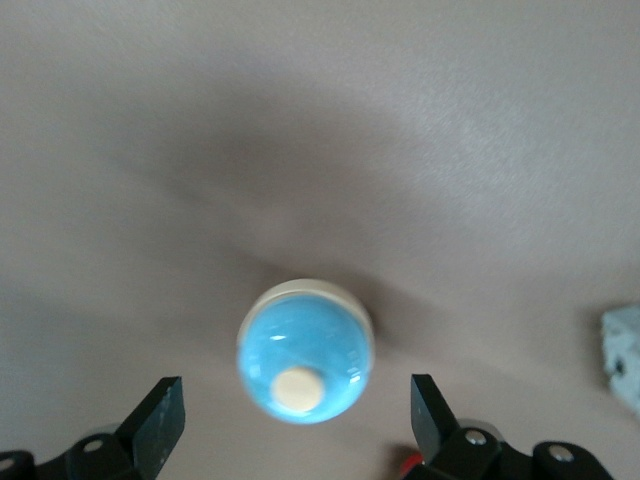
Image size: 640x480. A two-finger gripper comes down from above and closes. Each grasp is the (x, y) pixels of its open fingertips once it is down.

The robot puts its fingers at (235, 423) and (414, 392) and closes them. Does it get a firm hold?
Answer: No

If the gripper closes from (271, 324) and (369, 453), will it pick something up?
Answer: No

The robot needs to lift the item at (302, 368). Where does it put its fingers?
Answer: [[227, 319], [391, 362]]

